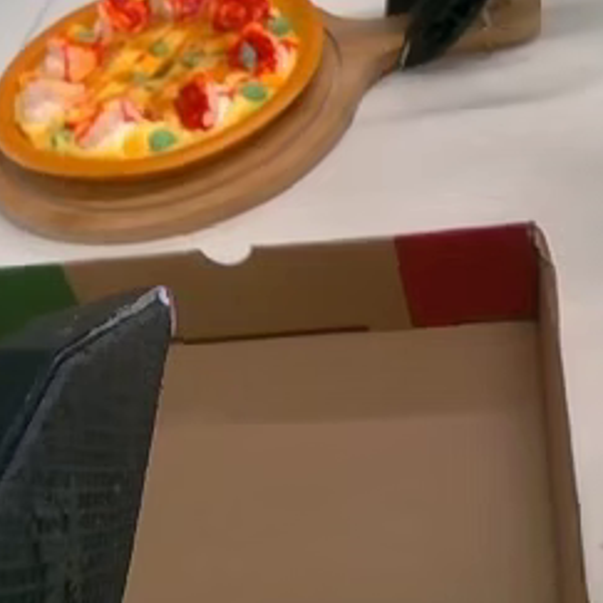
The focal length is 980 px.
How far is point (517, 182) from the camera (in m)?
0.433
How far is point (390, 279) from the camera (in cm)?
35.0
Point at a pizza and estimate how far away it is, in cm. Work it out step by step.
Position in the image: (155, 70)
Endpoints: (13, 120), (298, 17)
Apparent span = sqrt((298 - 13)^2 + (120 - 17)^2) = 303 px
Physical span: about 15.0 cm
Distance = focal length * physical span / apparent span = 980 * 15.0 / 303 = 48.5 cm
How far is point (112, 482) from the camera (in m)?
0.082
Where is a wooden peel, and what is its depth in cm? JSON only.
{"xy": [70, 212], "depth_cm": 45.5}
